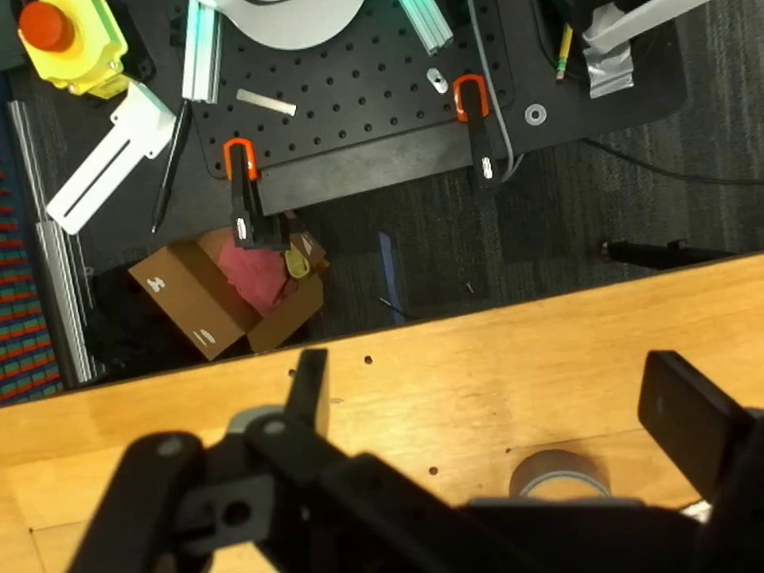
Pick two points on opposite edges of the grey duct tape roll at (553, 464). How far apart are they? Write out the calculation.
Real size: about 8.1 cm
Opposite edges: (512, 473), (601, 472)
Apparent size = sqrt((601 - 512)^2 + (473 - 472)^2) = 89 px
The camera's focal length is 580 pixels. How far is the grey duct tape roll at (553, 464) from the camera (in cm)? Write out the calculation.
Distance from the camera = focal length * real size / apparent size = 580 * 8.1 / 89 = 52.8 cm
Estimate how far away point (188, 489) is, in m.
0.100
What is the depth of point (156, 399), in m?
0.619
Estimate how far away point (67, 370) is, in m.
1.536
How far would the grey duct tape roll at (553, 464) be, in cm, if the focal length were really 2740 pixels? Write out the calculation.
Distance from the camera = focal length * real size / apparent size = 2740 * 8.1 / 89 = 249.4 cm
